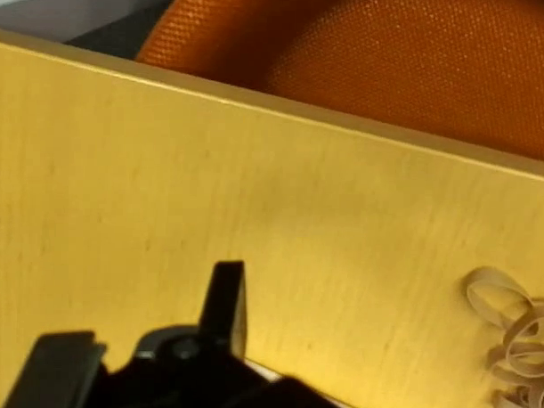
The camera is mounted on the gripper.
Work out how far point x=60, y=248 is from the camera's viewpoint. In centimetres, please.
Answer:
Roughly 43.9 centimeters
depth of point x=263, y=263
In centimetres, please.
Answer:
Roughly 41.1 centimeters
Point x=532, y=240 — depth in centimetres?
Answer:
Roughly 36.8 centimeters
